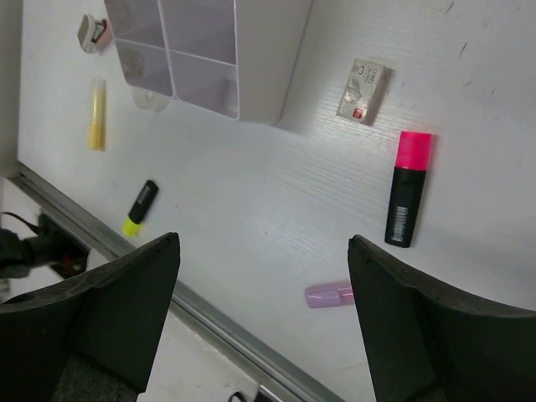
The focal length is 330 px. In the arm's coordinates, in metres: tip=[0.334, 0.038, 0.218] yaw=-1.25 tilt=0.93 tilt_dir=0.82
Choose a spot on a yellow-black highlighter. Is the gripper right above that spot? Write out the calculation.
Yellow-black highlighter: at (141, 208)
Where the gripper would land: (381, 202)
Offset right in the picture ≈ -0.359 m
Offset up in the picture ≈ -0.027 m
Picture right, in the arm's axes = (cos(yaw), sin(yaw)) = (cos(-1.25), sin(-1.25)) = (0.315, -0.949)
Picture up, in the arm's axes = (-sin(yaw), cos(yaw)) = (0.949, 0.315)
Move = offset right × picture right + offset up × picture up = -0.359 × (0.315, -0.949) + (-0.027) × (0.949, 0.315) = (-0.139, 0.332) m
Goal = tip + move = (0.334, 0.038) + (-0.139, 0.332) = (0.195, 0.370) m
Distance to move = √((-0.139)² + 0.332²) = 0.360 m
Lined up (within 0.02 m)? 0.360 ≥ 0.02, so no
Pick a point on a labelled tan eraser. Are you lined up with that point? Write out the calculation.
Labelled tan eraser: at (362, 90)
Where the gripper would land: (381, 202)
Offset right in the picture ≈ -0.016 m
Offset up in the picture ≈ 0.105 m
Picture right, in the arm's axes = (cos(yaw), sin(yaw)) = (cos(-1.25), sin(-1.25)) = (0.315, -0.949)
Picture up, in the arm's axes = (-sin(yaw), cos(yaw)) = (0.949, 0.315)
Move = offset right × picture right + offset up × picture up = -0.016 × (0.315, -0.949) + 0.105 × (0.949, 0.315) = (0.095, 0.048) m
Goal = tip + move = (0.334, 0.038) + (0.095, 0.048) = (0.429, 0.086) m
Distance to move = √(0.095² + 0.048²) = 0.106 m
Lined up (within 0.02 m)? 0.106 ≥ 0.02, so no
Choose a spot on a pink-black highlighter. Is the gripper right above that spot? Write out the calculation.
Pink-black highlighter: at (408, 200)
Where the gripper would land: (381, 202)
Offset right in the picture ≈ 0.027 m
Offset up in the picture ≈ 0.005 m
Picture right, in the arm's axes = (cos(yaw), sin(yaw)) = (cos(-1.25), sin(-1.25)) = (0.315, -0.949)
Picture up, in the arm's axes = (-sin(yaw), cos(yaw)) = (0.949, 0.315)
Move = offset right × picture right + offset up × picture up = 0.027 × (0.315, -0.949) + 0.005 × (0.949, 0.315) = (0.013, -0.024) m
Goal = tip + move = (0.334, 0.038) + (0.013, -0.024) = (0.347, 0.014) m
Distance to move = √(0.013² + (-0.024)²) = 0.027 m
Lined up (within 0.02 m)? 0.027 ≥ 0.02, so no
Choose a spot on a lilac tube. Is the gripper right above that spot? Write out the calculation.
Lilac tube: at (327, 294)
Where the gripper would land: (381, 202)
Offset right in the picture ≈ -0.054 m
Offset up in the picture ≈ -0.102 m
Picture right, in the arm's axes = (cos(yaw), sin(yaw)) = (cos(-1.25), sin(-1.25)) = (0.315, -0.949)
Picture up, in the arm's axes = (-sin(yaw), cos(yaw)) = (0.949, 0.315)
Move = offset right × picture right + offset up × picture up = -0.054 × (0.315, -0.949) + (-0.102) × (0.949, 0.315) = (-0.114, 0.019) m
Goal = tip + move = (0.334, 0.038) + (-0.114, 0.019) = (0.220, 0.057) m
Distance to move = √((-0.114)² + 0.019²) = 0.116 m
Lined up (within 0.02 m)? 0.116 ≥ 0.02, so no
